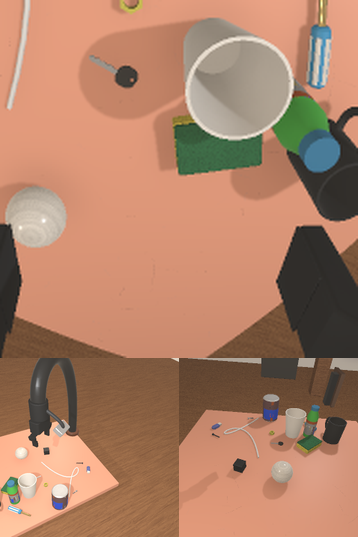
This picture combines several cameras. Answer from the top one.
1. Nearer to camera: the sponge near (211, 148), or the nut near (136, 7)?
nut
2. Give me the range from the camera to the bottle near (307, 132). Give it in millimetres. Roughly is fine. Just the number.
313
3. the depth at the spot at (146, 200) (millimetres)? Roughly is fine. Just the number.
483
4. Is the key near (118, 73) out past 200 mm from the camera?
yes
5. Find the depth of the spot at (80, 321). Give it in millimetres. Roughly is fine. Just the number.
604
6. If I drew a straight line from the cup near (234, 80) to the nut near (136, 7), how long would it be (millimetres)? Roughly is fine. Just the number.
110
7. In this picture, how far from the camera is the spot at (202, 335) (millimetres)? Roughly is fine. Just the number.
655
